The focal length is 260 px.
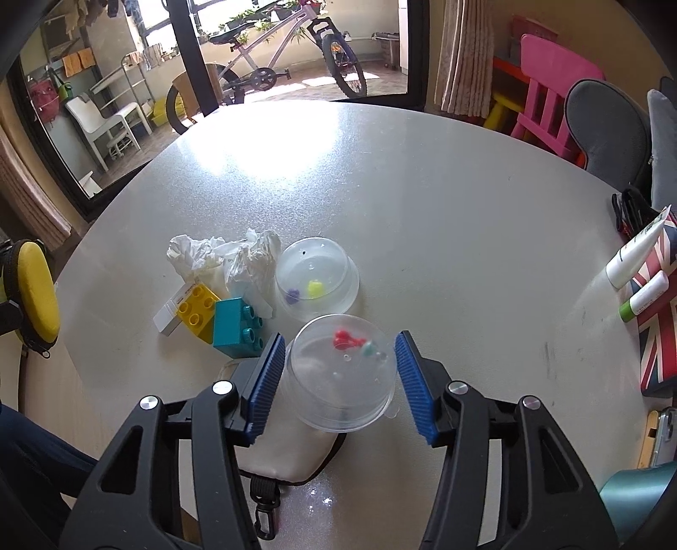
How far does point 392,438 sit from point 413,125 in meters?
0.361

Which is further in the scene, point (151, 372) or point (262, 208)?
point (262, 208)

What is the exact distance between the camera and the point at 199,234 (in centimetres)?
23.5

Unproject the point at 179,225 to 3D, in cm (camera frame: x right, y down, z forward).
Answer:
(-17.7, -5.4, 24.8)

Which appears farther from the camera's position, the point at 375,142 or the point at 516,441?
the point at 375,142

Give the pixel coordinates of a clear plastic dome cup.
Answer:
(343,372)

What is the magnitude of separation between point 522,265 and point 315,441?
201 mm

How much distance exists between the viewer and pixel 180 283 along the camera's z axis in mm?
204

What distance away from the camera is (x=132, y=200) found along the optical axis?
12.05 inches

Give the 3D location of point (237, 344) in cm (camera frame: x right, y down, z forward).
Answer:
(-5.8, 4.0, 13.9)

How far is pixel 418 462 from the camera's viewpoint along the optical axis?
11.7cm

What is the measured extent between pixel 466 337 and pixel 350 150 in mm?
238

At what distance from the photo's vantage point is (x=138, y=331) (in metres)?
0.182

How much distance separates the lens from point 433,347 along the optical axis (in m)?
0.155

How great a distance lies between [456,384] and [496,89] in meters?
1.382

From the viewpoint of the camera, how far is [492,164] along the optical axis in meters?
0.252

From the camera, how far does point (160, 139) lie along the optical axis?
1.600 m

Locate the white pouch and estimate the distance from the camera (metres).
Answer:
(284,449), 0.115 metres

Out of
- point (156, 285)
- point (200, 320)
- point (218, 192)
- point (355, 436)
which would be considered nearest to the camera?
point (355, 436)
